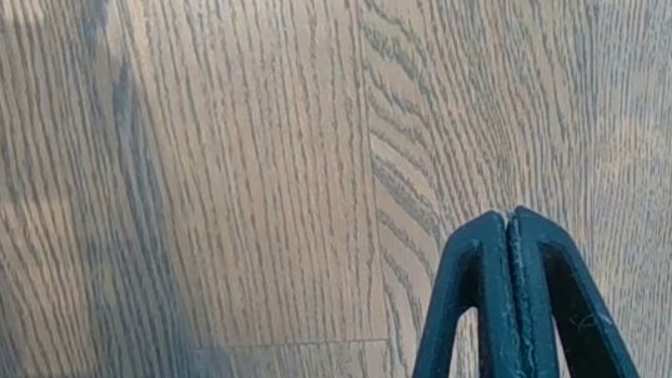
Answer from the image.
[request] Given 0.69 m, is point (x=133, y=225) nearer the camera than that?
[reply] Yes
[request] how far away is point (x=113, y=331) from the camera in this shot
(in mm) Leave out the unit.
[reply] 512
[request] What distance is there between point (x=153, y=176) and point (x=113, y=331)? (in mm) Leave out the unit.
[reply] 107
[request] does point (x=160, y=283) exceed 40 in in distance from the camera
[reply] No
